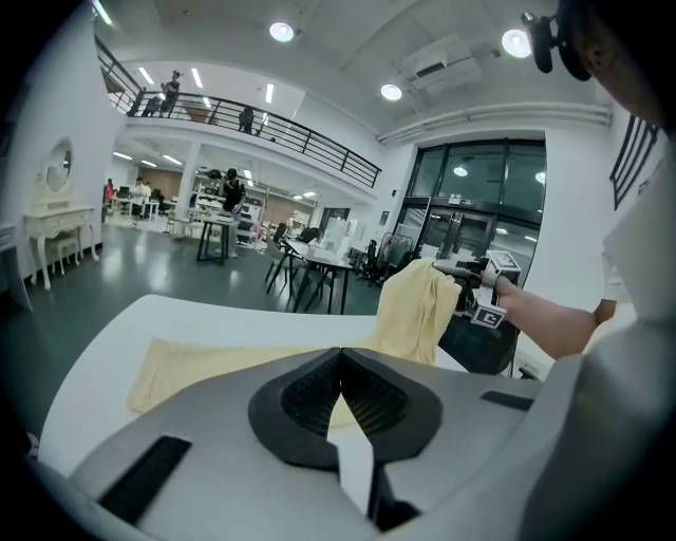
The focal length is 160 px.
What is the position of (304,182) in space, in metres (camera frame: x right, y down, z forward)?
(-1.194, -2.983, 5.001)

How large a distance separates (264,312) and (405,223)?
484.2 centimetres

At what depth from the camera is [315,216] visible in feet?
26.493

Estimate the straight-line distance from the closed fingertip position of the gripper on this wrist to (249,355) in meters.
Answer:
0.366

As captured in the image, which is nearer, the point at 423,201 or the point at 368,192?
the point at 423,201

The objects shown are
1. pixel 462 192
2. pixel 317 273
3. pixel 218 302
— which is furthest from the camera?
pixel 462 192

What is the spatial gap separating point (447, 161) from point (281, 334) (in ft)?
17.910

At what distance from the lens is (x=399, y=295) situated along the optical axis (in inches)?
14.03

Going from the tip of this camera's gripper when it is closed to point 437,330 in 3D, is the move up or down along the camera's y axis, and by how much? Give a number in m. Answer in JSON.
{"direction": "down", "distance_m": 0.069}

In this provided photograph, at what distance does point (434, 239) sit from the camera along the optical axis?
358.9 centimetres

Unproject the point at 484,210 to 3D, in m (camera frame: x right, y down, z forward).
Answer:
(3.037, -1.233, 2.564)

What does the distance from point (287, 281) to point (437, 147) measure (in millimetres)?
5520

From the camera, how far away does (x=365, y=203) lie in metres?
5.373

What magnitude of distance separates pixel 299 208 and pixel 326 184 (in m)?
3.608

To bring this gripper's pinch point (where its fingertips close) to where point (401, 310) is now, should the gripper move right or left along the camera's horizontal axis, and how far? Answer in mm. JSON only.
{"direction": "right", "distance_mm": 135}

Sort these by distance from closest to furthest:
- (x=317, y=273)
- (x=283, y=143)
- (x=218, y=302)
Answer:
(x=218, y=302) < (x=317, y=273) < (x=283, y=143)

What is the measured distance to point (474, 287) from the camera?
0.274m

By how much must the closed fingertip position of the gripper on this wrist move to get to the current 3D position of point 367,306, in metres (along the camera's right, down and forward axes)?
(0.505, 0.654, 2.817)

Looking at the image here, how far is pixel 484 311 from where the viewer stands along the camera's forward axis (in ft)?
0.753

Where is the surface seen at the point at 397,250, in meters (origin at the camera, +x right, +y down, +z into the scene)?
(1.582, -0.503, 4.197)

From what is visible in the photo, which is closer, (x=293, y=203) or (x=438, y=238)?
(x=438, y=238)

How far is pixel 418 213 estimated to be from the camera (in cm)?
413.0

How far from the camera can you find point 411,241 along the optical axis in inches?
152.43

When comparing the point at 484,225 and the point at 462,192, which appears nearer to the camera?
the point at 484,225

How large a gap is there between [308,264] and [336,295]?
1.424 metres

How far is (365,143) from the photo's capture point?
4628 mm

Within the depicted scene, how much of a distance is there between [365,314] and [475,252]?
2.655 m
